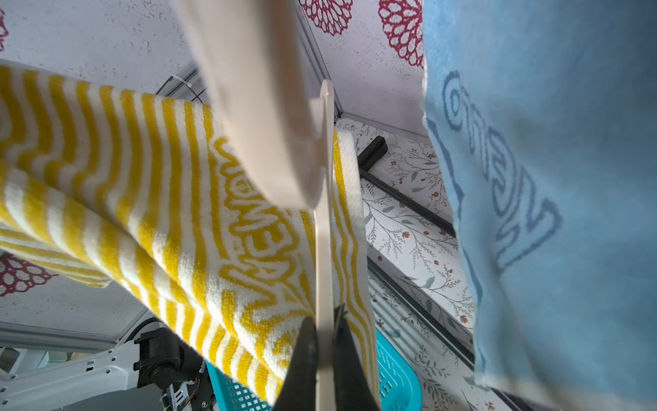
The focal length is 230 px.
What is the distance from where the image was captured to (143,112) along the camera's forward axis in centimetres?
16.5

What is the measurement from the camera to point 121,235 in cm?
13.0

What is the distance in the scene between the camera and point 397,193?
21.18 inches

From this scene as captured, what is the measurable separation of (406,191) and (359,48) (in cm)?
36.4

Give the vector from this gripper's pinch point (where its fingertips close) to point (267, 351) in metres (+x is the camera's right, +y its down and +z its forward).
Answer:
(-0.028, 0.014, 0.010)

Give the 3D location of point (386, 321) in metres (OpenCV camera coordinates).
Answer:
(0.115, 0.214, 0.437)

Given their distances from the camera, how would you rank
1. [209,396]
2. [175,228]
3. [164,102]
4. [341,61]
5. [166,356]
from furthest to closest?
1. [341,61]
2. [209,396]
3. [166,356]
4. [164,102]
5. [175,228]

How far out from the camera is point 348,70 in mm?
686

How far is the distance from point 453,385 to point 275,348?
38.9cm

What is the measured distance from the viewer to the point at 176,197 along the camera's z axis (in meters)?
0.154

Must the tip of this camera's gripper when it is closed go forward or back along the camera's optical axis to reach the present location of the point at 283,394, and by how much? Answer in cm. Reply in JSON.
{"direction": "back", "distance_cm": 3.5}

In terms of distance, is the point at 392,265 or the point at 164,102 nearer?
the point at 164,102

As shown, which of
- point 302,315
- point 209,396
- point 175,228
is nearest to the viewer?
point 302,315

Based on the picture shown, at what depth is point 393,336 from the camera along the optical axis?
16.57 inches

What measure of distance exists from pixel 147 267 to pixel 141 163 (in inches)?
2.79

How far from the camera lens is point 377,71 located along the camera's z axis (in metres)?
0.603

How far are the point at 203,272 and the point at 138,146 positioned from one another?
0.103m

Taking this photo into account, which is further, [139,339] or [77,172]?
[139,339]

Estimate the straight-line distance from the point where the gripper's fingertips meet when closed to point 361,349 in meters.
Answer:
0.017

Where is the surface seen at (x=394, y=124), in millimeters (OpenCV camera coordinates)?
(213, -222, 710)

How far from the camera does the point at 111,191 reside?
5.62 inches

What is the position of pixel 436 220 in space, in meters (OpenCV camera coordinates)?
(0.229, 0.037, 0.474)

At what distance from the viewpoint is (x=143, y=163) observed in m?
0.158

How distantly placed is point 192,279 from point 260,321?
43 millimetres

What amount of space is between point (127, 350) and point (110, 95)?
1.534ft

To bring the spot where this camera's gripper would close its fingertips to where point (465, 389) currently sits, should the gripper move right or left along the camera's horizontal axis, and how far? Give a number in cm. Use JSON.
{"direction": "right", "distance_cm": 21.0}

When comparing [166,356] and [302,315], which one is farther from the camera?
[166,356]
